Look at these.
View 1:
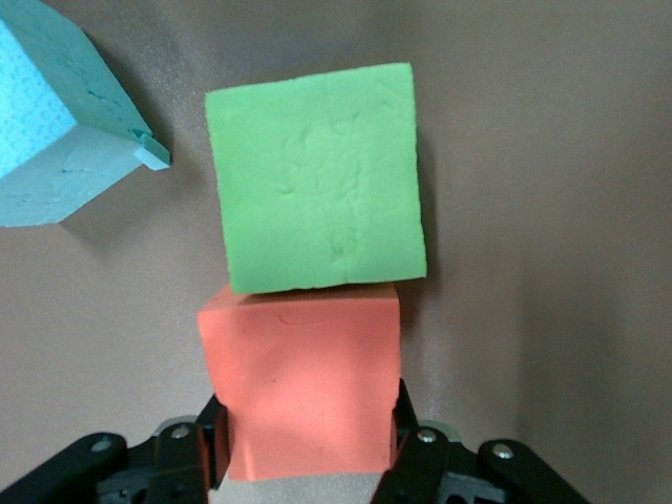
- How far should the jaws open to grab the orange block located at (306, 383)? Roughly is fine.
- 2 inches
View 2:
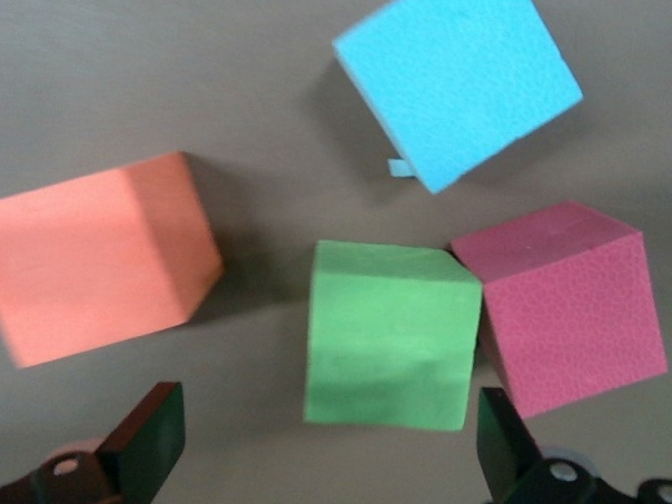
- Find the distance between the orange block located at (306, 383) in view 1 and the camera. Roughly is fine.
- 5 inches
